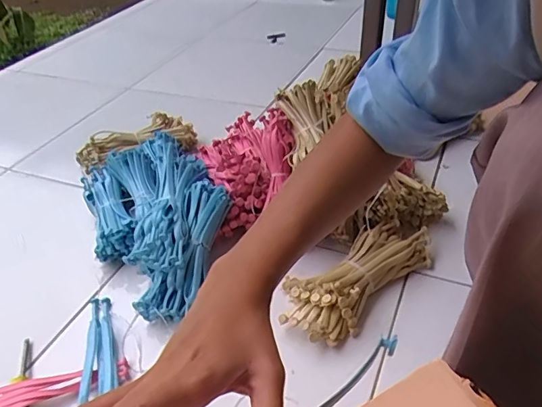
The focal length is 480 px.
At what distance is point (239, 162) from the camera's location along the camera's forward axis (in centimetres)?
73.1

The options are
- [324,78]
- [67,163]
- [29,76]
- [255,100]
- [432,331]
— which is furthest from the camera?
[255,100]

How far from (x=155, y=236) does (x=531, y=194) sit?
0.499m

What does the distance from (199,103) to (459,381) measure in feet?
4.238

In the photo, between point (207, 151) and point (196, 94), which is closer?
point (207, 151)

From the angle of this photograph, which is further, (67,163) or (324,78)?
(67,163)

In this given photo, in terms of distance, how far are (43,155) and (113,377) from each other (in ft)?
2.203

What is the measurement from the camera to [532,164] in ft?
0.772

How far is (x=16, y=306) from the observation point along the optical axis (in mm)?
1053

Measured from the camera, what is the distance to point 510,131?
0.259 m

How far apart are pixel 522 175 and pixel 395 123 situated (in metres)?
0.123

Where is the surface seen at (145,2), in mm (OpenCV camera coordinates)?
(-494, -792, 1876)

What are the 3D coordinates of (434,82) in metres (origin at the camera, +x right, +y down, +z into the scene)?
(0.107, -0.079, 0.310)

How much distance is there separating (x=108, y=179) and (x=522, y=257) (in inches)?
26.78

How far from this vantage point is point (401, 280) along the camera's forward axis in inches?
25.91

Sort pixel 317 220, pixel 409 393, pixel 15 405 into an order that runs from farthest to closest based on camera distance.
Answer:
pixel 15 405 > pixel 317 220 > pixel 409 393

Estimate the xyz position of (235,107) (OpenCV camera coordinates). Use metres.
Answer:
(-0.122, -0.329, 1.639)

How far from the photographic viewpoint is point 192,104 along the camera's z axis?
1.428 metres

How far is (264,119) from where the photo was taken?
75.4cm

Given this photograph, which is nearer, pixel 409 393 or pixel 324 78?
pixel 409 393

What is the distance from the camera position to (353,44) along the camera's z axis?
1335 mm

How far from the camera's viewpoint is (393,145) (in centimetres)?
35.9

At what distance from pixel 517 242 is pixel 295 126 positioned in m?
0.480
